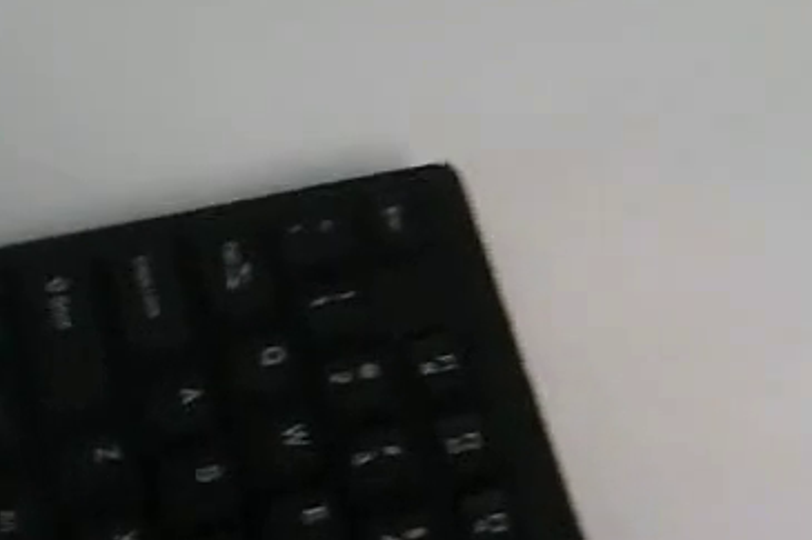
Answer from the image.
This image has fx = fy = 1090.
1. Where should a robot be, left or right of the key @ x=147, y=285, to pull it away from the side edge of the picture it's nearest?
right
2. The keyboard @ x=201, y=463 would fall on which page of a book spread, left or right, if the image is printed as-is?
left
